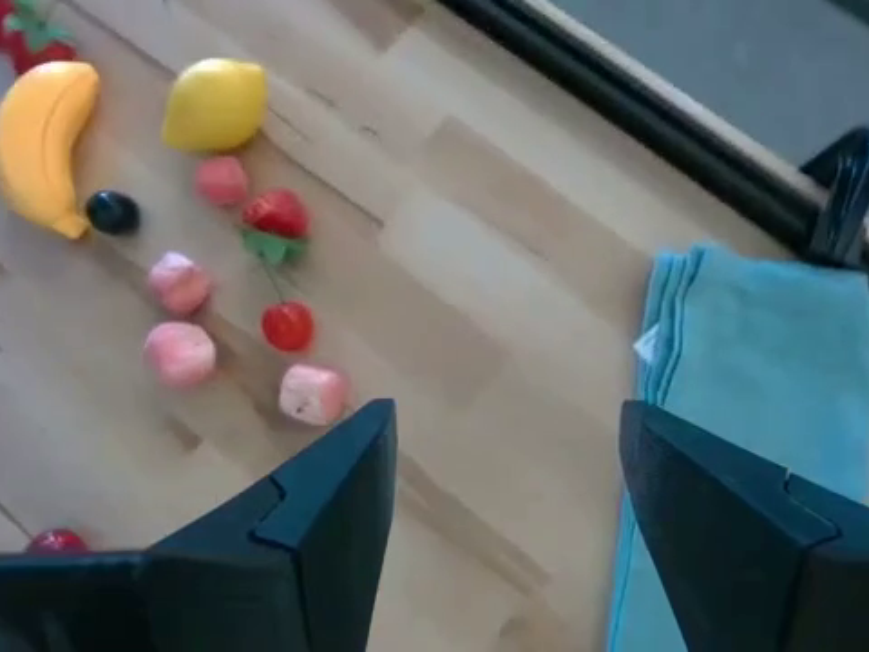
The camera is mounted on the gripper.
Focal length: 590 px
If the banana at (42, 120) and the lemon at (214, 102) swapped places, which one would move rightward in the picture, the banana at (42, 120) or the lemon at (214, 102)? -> The banana
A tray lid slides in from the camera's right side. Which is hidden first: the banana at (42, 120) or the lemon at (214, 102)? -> The lemon
